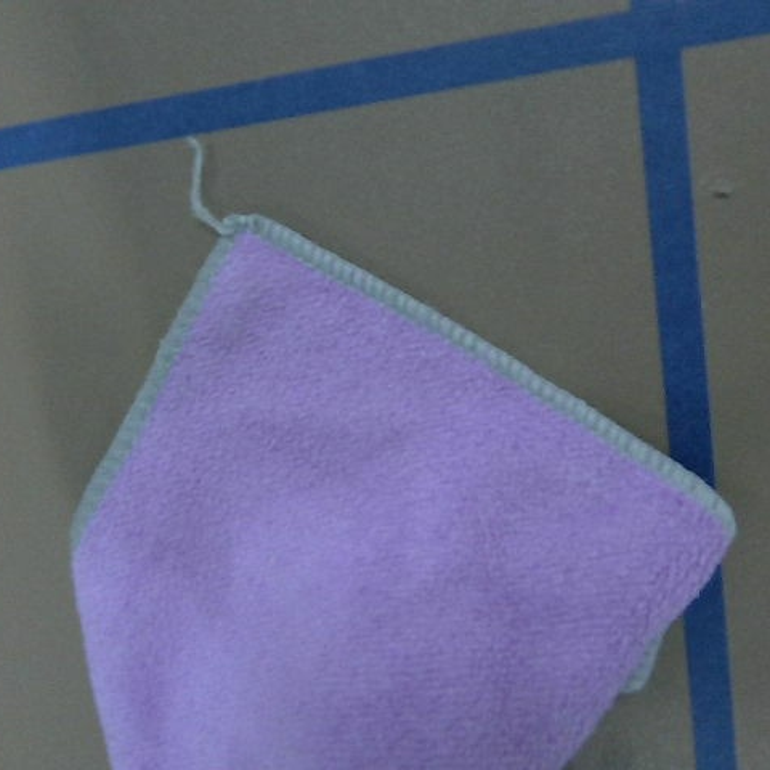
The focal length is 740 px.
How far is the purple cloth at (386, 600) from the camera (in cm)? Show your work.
Real span ≈ 13.6 cm
Opposite edges: (110, 449), (600, 717)
Apparent span = √((600 − 110)² + (717 − 449)²) = 559 px
Distance = focal length × real span ÷ apparent span = 740 × 13.6 ÷ 559 = 18.0 cm
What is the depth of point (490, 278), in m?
0.180
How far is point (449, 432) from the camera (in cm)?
18.1
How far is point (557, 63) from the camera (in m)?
0.170
